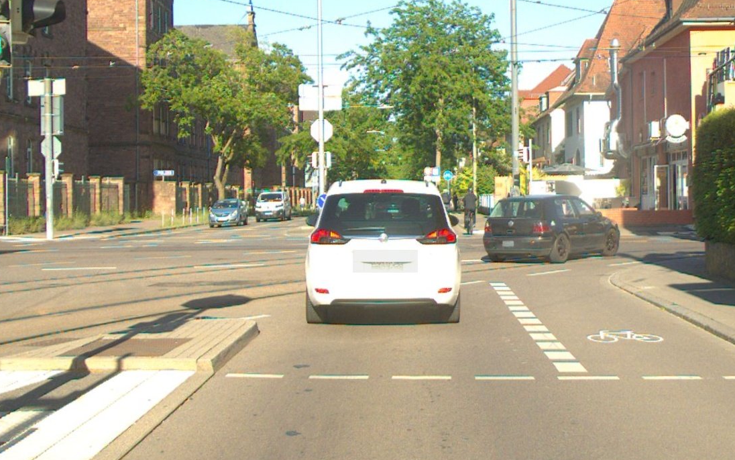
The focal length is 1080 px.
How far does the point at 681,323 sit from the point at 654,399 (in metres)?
4.49

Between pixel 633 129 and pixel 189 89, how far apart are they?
38.0 meters

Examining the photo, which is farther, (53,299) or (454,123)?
(454,123)

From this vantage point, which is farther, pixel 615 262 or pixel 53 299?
pixel 615 262

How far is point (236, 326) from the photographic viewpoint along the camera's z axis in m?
11.5

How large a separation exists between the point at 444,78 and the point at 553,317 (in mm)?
65498

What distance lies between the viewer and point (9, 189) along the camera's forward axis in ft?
158

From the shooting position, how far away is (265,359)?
32.7 feet

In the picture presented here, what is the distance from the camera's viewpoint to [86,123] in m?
66.2

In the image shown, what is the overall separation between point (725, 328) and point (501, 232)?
11010 mm

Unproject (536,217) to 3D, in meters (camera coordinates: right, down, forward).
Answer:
(3.46, -0.25, 21.92)

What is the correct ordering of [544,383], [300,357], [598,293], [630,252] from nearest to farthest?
1. [544,383]
2. [300,357]
3. [598,293]
4. [630,252]

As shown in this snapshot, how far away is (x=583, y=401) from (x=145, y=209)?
74238 mm

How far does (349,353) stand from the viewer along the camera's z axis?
34.0 feet

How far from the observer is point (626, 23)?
7043 centimetres

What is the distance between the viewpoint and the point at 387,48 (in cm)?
7885

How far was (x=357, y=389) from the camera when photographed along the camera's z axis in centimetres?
857

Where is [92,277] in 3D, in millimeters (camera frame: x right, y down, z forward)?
(-5064, 819, 20571)

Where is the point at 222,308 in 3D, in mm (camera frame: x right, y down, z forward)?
(-1897, 986, 14545)

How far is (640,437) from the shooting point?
6.80 metres

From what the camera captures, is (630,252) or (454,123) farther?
(454,123)

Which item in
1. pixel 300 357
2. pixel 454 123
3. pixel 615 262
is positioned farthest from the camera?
pixel 454 123

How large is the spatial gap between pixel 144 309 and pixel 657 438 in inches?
368
